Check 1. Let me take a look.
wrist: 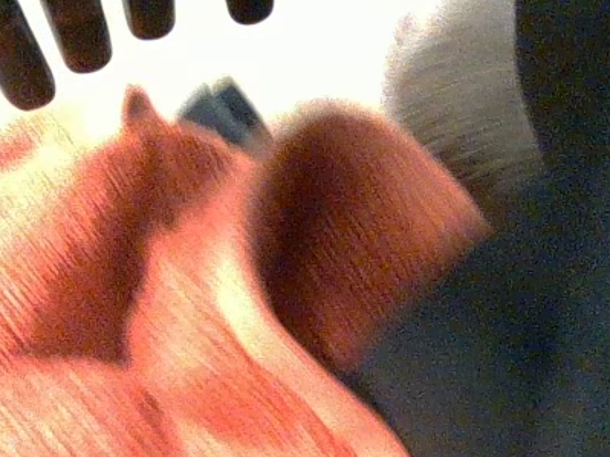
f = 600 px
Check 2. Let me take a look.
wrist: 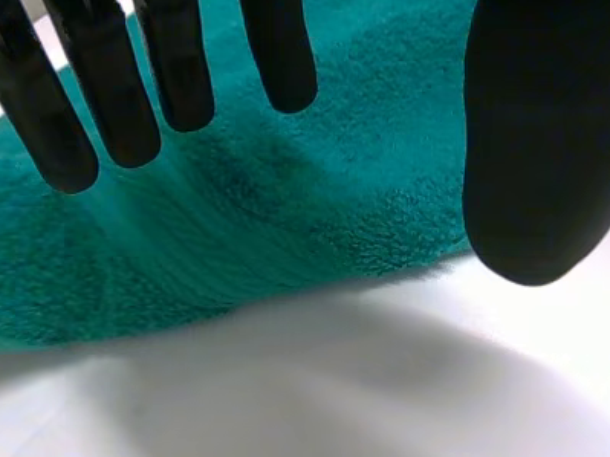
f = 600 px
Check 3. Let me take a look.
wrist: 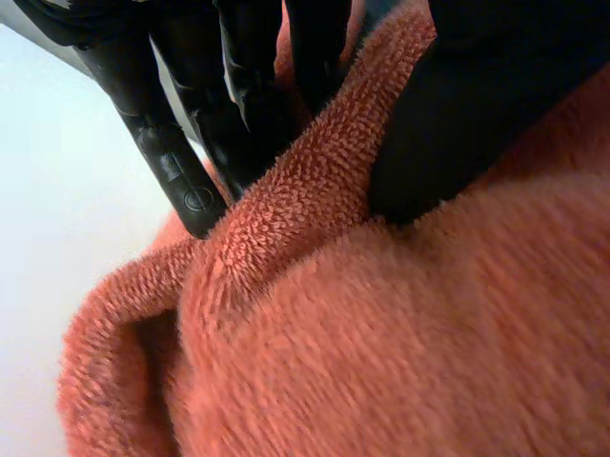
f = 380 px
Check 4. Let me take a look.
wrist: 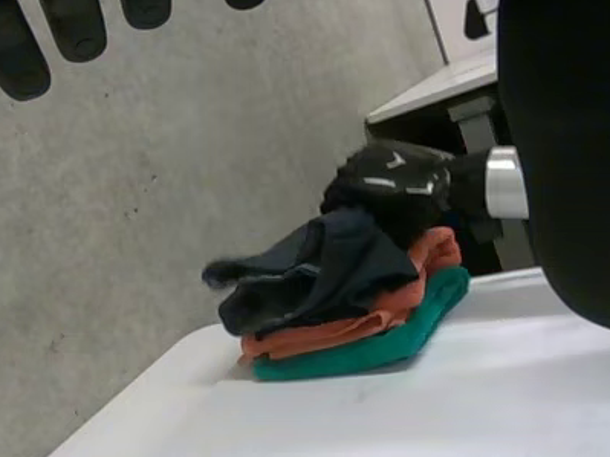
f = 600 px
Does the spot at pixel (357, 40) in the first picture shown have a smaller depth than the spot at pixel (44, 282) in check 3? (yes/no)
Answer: no
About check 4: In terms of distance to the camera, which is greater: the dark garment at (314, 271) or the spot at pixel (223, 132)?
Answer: spot at pixel (223, 132)
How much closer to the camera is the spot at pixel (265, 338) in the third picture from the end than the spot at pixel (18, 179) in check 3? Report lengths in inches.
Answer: 8.7
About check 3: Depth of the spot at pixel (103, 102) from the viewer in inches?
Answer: 17.6
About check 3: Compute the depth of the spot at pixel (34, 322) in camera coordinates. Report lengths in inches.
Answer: 14.5
